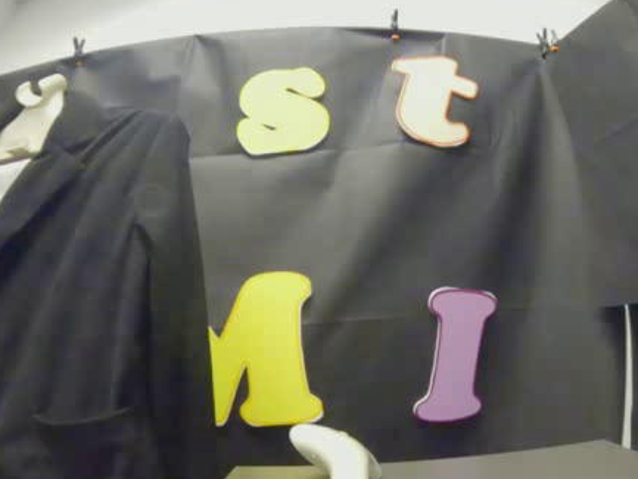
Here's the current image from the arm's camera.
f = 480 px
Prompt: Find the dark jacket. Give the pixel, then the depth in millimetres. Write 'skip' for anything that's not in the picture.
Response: x=43, y=352, 372 millimeters

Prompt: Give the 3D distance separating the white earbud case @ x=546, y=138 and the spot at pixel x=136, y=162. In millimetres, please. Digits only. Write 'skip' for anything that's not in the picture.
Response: skip

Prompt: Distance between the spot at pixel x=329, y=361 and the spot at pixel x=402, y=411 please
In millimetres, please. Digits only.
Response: 181

